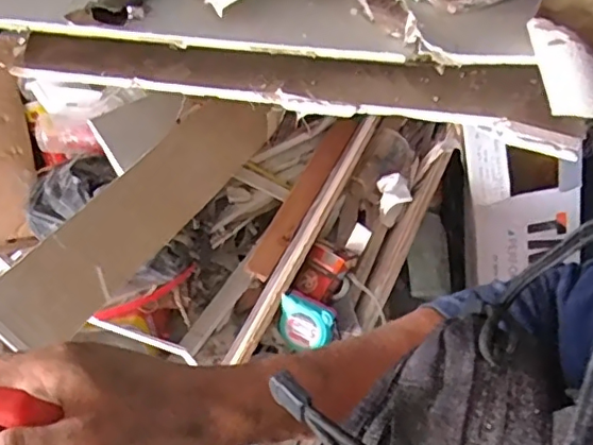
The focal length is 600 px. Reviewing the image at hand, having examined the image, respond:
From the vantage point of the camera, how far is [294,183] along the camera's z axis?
3.289 ft

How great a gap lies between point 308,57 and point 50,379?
1.772ft

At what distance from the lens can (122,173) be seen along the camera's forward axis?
0.789m

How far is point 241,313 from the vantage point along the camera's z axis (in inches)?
38.37

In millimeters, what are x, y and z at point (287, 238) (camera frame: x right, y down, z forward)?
(-14, 25, 925)

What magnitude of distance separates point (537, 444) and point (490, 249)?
78.1 centimetres

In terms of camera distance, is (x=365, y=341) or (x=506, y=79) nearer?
(x=365, y=341)

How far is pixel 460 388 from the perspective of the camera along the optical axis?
0.217 m

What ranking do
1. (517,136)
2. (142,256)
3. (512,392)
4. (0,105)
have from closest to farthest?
(512,392) → (517,136) → (142,256) → (0,105)

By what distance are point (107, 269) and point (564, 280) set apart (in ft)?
1.810

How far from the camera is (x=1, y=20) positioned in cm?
68.1

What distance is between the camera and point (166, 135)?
827mm

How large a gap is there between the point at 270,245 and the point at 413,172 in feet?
0.828

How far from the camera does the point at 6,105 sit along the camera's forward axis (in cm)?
87.7

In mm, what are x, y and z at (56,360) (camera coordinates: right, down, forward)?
(-113, 65, 279)

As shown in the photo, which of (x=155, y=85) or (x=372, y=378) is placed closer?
(x=372, y=378)

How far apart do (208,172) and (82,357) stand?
591 millimetres

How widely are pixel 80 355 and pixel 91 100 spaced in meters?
0.684

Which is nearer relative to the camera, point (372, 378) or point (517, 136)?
point (372, 378)

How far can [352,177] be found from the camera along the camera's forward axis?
0.846 meters

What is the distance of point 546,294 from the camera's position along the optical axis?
1.174ft

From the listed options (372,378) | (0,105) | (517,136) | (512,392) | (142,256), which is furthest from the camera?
(0,105)

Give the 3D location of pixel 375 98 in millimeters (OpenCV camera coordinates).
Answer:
(97, -152, 735)
